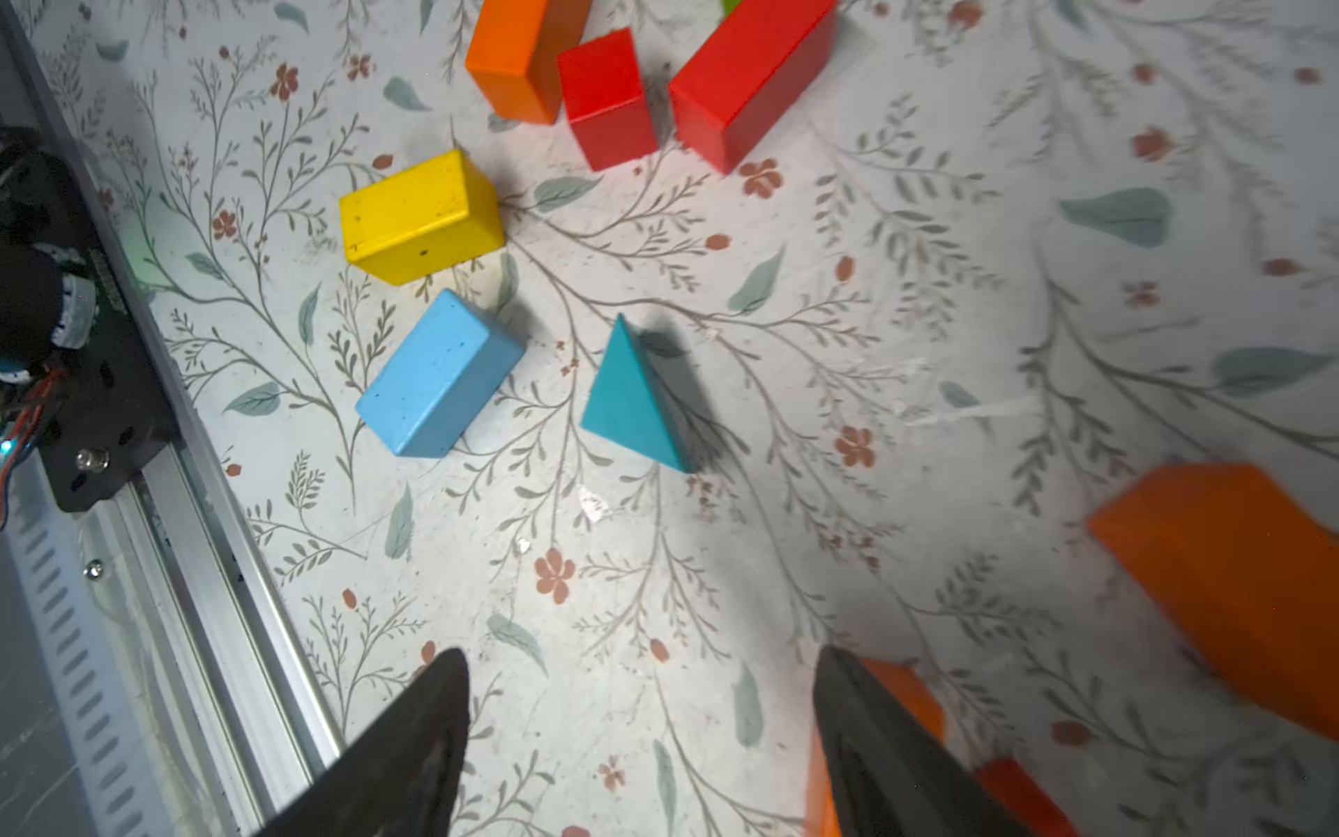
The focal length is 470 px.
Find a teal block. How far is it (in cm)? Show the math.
Position in the image: (625, 416)
Edge pixels: (582, 426), (658, 392)
Apparent span = √((658 - 582)² + (426 - 392)²) = 83 px
Real span ≈ 2.8 cm
Depth = focal length · real span / apparent span = 470 · 2.8 / 83 = 15.9 cm
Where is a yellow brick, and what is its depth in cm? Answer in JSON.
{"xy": [420, 222], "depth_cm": 18.4}
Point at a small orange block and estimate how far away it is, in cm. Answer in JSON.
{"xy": [527, 30], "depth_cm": 18.5}
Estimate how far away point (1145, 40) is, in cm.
16.5
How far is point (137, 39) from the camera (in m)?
0.274
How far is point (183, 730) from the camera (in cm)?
21.3
